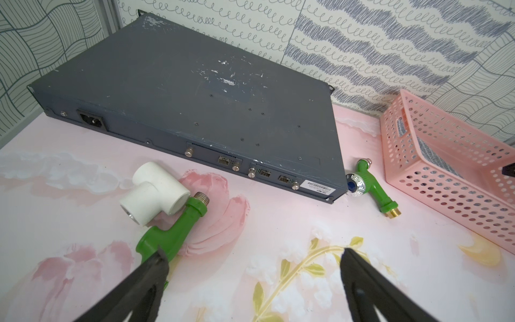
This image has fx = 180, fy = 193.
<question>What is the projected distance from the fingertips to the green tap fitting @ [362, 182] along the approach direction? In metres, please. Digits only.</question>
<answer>0.185</answer>
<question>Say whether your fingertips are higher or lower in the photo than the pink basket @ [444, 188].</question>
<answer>Lower.</answer>
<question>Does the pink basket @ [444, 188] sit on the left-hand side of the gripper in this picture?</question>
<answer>No.</answer>
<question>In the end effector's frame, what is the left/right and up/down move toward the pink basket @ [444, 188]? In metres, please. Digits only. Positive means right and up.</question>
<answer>+0.341, -0.105</answer>
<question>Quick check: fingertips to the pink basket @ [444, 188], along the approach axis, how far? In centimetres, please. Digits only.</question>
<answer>20.3</answer>
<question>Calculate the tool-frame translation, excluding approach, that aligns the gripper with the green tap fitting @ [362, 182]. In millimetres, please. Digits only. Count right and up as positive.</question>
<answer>+177, -82</answer>
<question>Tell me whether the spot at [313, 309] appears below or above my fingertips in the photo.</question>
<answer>Below.</answer>
